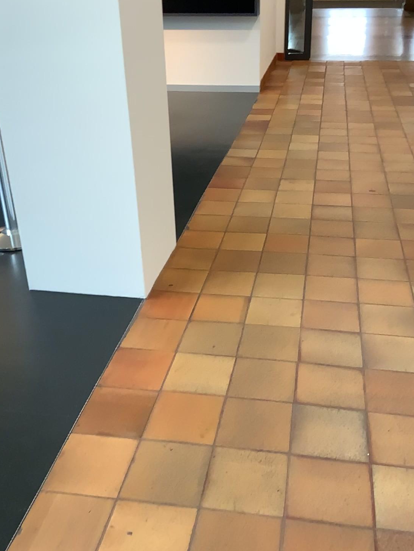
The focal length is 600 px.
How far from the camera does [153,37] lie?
276 cm

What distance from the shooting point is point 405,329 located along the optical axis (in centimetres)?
260

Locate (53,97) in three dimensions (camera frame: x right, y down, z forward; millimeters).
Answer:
(-635, -741, 2490)

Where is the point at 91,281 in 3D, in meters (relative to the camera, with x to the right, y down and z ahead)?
(-0.55, 0.03, 2.90)

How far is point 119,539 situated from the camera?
5.66 feet

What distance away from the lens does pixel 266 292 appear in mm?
2923

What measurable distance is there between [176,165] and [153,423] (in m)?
2.83

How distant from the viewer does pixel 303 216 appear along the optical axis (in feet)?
12.3

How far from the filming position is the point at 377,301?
281cm

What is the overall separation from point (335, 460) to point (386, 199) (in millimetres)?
2426

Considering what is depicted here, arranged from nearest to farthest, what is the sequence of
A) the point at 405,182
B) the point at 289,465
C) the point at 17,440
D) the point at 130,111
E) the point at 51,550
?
the point at 51,550 → the point at 289,465 → the point at 17,440 → the point at 130,111 → the point at 405,182

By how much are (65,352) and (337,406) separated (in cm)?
113

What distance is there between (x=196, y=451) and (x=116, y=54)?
1536mm

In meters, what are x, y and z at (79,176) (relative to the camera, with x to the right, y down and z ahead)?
(-0.56, -0.43, 2.65)

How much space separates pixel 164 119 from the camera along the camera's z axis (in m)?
3.01

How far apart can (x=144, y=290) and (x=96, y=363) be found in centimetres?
58

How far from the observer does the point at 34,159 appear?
2.65 meters

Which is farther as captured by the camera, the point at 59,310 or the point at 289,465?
the point at 59,310

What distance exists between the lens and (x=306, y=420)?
83.6 inches

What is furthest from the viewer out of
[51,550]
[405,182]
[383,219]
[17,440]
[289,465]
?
[405,182]

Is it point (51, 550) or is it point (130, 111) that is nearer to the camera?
point (51, 550)

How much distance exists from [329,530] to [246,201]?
2558 mm

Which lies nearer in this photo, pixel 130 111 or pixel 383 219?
pixel 130 111
